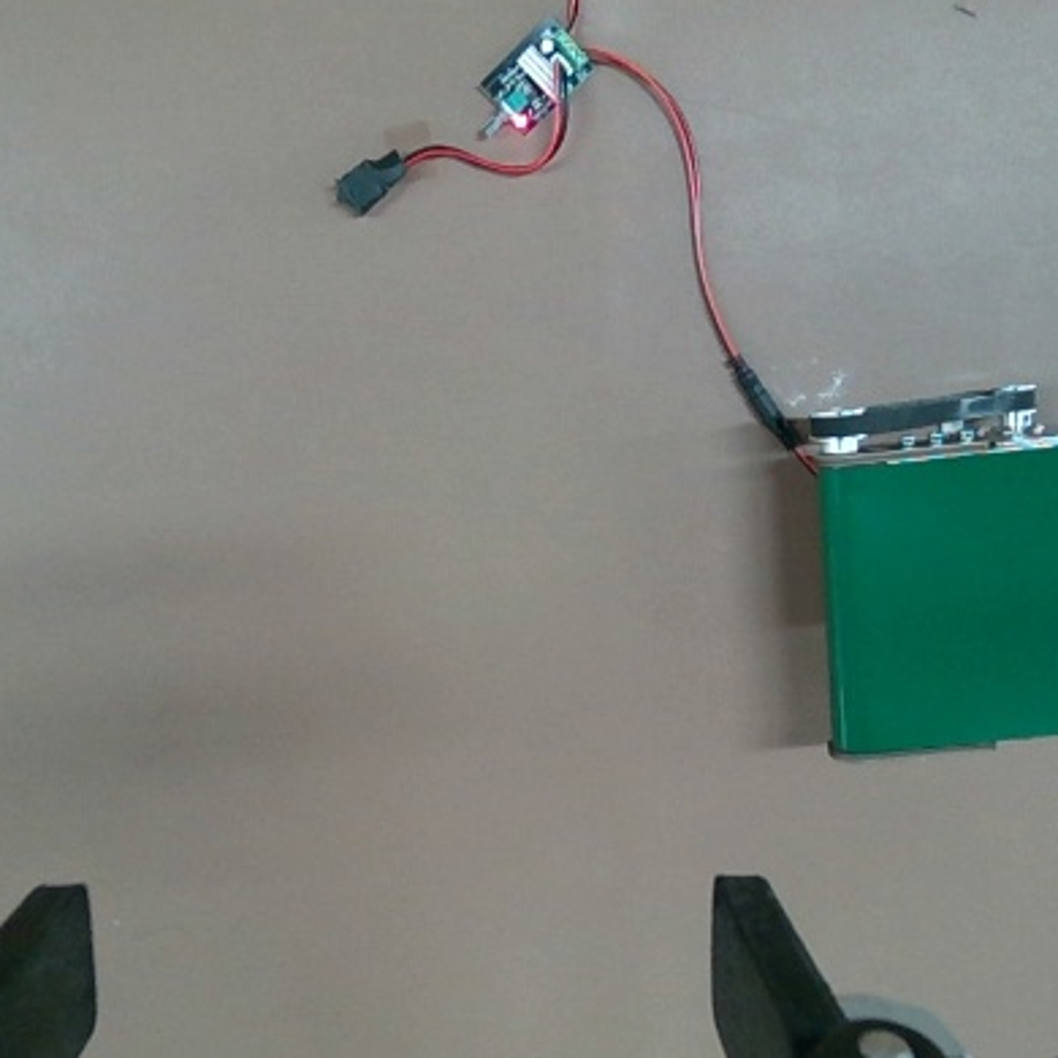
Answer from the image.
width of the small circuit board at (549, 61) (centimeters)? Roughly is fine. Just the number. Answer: 3
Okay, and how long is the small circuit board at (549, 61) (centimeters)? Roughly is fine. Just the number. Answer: 7
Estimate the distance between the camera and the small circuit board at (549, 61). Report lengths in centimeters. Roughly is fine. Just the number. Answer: 54
